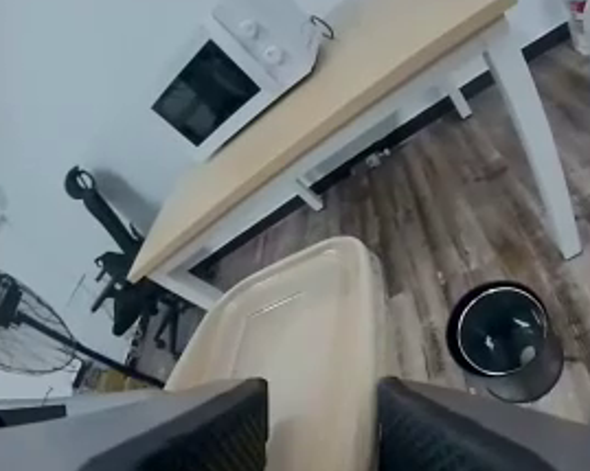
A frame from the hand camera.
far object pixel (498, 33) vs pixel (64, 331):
pixel (64, 331)
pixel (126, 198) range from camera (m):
2.20
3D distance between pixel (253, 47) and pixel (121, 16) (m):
1.23
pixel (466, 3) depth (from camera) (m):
0.45
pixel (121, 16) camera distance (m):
1.38
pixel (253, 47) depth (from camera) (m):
0.70
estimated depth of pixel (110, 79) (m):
1.61
